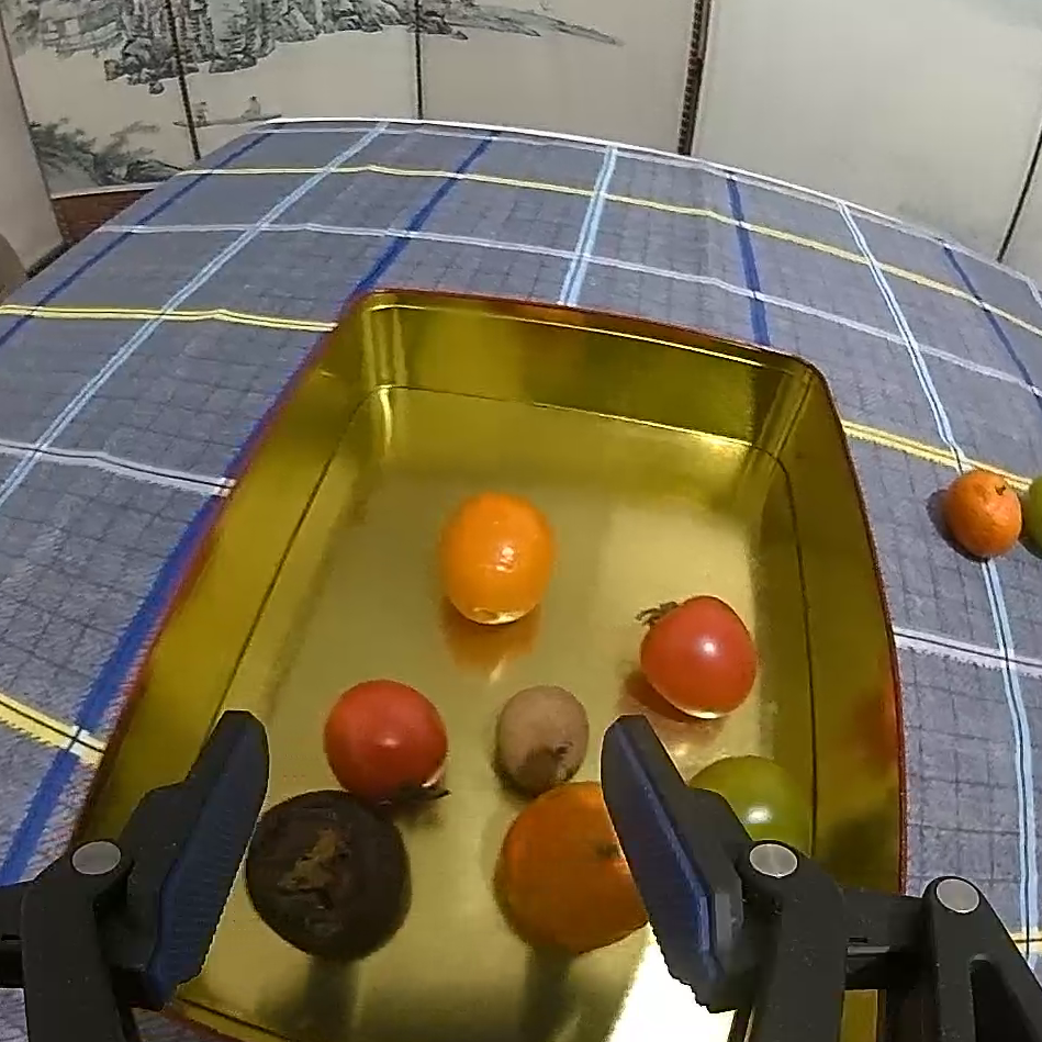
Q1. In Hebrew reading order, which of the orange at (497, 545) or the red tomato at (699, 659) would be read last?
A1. The orange.

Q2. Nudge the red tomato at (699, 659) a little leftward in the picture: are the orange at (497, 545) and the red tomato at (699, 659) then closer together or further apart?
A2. Closer together.

